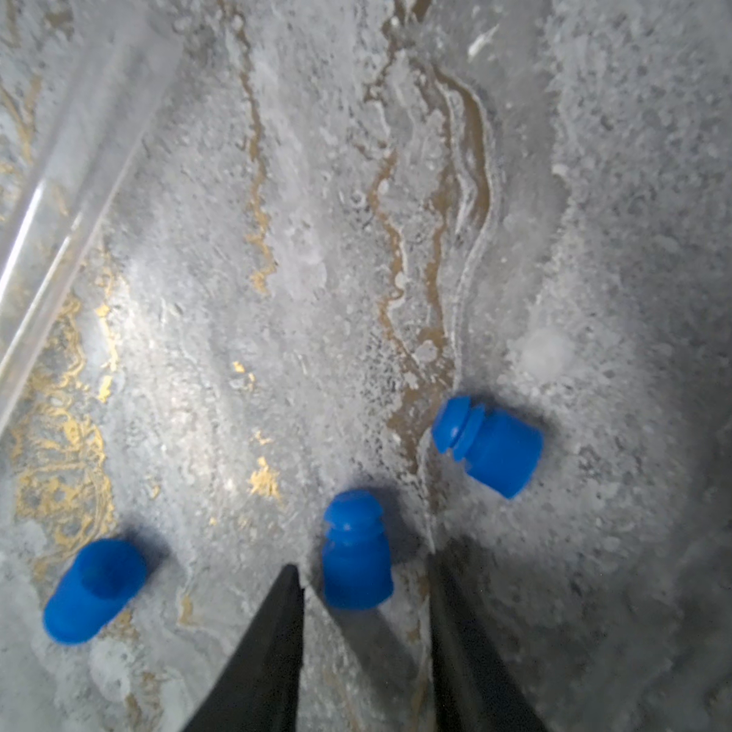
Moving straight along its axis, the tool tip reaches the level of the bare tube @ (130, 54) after 4.8 cm.
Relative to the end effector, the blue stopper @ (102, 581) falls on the left.
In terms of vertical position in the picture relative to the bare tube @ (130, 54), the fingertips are further down.
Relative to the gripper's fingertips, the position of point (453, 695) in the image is lower.
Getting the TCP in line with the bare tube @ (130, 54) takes 5.5 cm left and 10.4 cm up.
